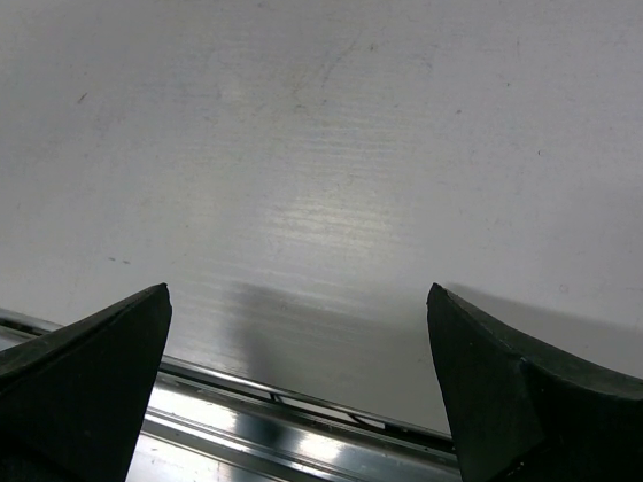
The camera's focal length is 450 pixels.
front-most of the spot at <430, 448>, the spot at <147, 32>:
the spot at <430, 448>
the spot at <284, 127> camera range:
0.19 m
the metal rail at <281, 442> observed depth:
0.16 m
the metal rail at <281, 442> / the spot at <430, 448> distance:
0.05 m
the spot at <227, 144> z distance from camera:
0.19 m
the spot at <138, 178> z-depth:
0.20 m
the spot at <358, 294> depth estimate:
0.16 m
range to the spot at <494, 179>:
0.16 m
